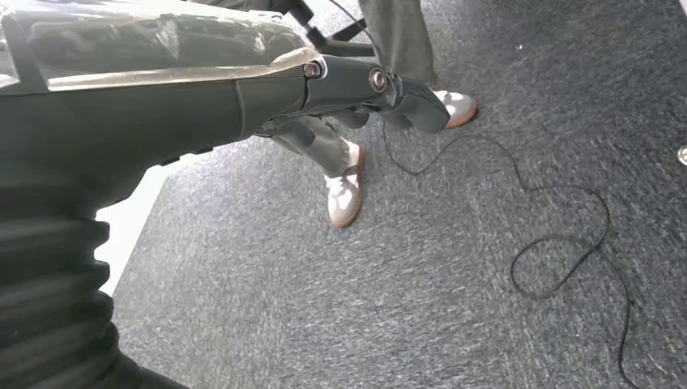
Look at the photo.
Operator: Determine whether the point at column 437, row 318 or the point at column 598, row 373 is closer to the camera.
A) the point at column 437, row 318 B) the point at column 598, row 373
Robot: B)
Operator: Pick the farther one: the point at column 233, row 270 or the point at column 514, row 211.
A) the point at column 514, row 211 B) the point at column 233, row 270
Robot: B)
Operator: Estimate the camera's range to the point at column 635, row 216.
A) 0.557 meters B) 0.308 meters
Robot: A)
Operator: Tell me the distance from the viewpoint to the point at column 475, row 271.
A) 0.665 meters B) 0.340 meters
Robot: A)
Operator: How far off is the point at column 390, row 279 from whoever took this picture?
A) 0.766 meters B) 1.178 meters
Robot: A)
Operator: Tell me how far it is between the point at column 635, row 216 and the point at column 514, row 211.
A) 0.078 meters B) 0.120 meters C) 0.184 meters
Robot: C)
